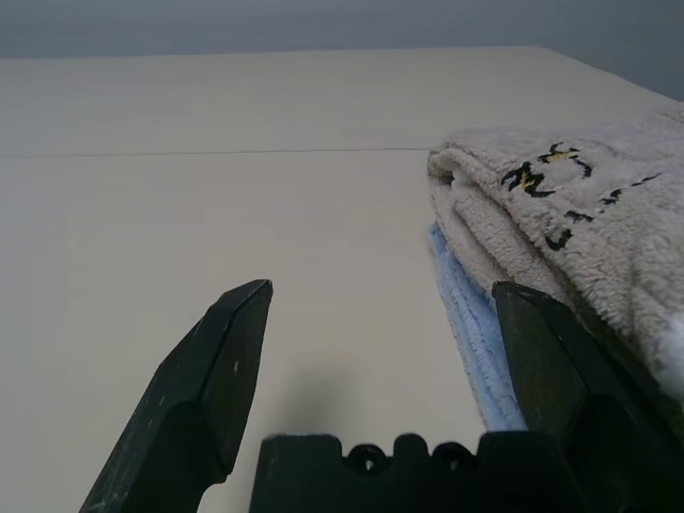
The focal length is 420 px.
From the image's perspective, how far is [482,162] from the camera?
0.16m

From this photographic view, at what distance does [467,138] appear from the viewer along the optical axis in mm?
170

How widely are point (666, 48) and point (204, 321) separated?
1004 mm

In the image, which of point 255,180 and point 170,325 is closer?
point 170,325

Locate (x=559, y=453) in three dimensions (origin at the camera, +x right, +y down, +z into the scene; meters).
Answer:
(0.032, 0.028, 0.061)

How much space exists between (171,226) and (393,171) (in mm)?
171

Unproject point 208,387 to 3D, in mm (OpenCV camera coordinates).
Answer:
(-24, 24, 79)

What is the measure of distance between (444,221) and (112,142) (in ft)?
1.23

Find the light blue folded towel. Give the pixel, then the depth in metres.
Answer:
[475, 342], 0.160 metres

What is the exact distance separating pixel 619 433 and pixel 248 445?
0.360ft

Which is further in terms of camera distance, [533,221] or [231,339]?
[533,221]

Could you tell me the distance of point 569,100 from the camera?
49.1 centimetres

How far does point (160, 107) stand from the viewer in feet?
1.74

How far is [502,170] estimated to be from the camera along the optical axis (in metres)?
0.14

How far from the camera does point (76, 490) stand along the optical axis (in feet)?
0.43

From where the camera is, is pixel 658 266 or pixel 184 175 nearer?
pixel 658 266

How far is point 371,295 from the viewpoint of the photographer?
0.679ft

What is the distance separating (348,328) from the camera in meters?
0.19
